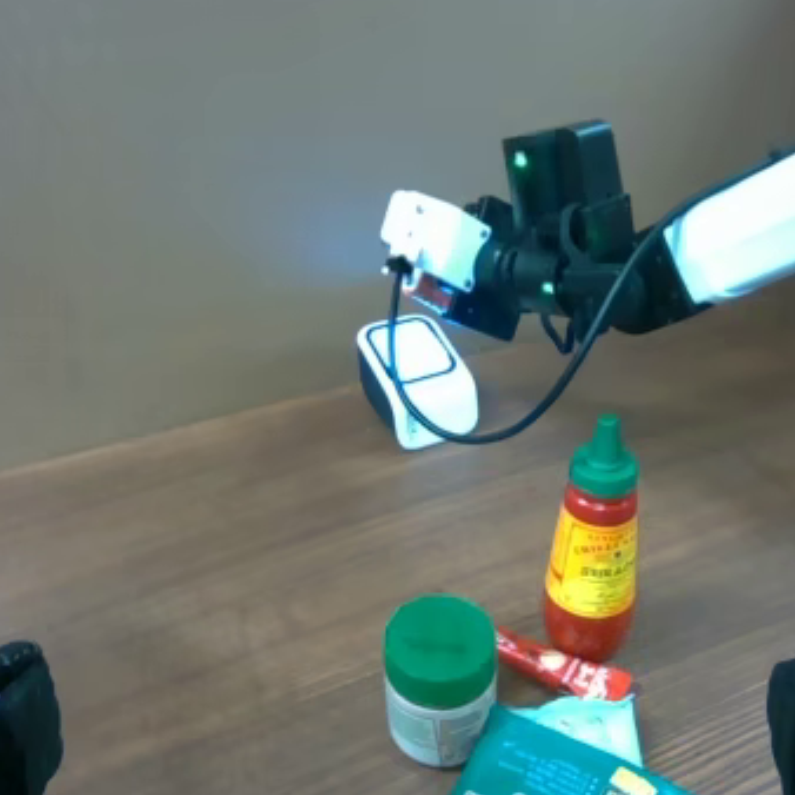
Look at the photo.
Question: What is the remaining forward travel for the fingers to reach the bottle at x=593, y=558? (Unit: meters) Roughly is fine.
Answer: In the gripper's forward direction, the gap from the tips to the bottle at x=593, y=558 measures 0.31 m.

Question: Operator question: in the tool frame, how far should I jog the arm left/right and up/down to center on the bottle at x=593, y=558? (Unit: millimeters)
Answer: To line the gripper up with the bottle at x=593, y=558 in its own frame, it should move 104 mm to the right and 216 mm down.

